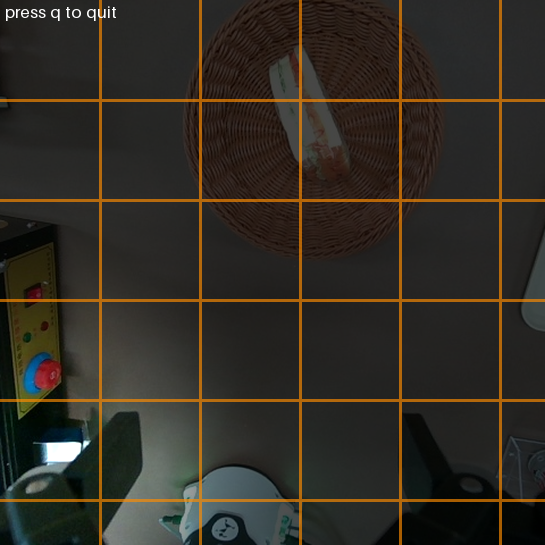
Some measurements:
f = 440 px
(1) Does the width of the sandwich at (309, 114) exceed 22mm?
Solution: Yes.
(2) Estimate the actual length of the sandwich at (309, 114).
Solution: The maximum extent of the sandwich at (309, 114) is roughly 141mm.
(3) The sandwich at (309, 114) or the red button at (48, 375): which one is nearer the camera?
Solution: When the sandwich at (309, 114) and the red button at (48, 375) are compared by distance to the camera, the closer is the sandwich.
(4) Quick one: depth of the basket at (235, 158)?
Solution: The basket at (235, 158) appears at a camera distance of 552mm.
